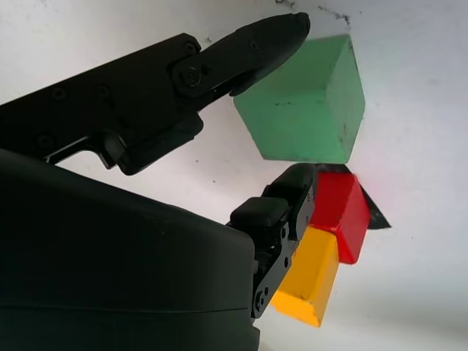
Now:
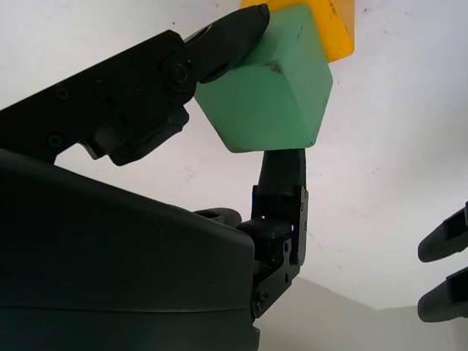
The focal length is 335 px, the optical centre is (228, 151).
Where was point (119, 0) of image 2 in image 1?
hidden
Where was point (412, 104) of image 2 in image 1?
[367, 283]
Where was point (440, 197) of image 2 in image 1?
[364, 332]
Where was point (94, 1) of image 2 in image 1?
hidden
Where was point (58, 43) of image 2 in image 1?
hidden
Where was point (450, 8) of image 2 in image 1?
[418, 259]
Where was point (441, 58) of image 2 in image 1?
[400, 275]
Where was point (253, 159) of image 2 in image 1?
hidden
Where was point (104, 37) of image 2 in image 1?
hidden
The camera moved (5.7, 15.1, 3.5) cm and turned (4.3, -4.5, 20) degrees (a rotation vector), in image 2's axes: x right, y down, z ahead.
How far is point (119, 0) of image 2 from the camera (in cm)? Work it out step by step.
In image 1: hidden, so can't triangulate
Estimated depth: about 29.4 cm
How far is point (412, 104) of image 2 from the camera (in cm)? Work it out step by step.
In image 1: (367, 283)
Lens distortion: small
Corrected for the turn = (367, 283) rotated by (-4.3, 4.5, -20) degrees = (448, 254)
Parallax in y = 254 - 104 = 150 px
Pixels from centre = 254 - 151 = 103 px
Depth = (focal length * move down - pixels from centre * move ahead) / parallax = (335 * 15.1 - 103 * 3.5) / 150 = (5058.5 - 360.5) / 150 = 4698 / 150 = 31.3 cm
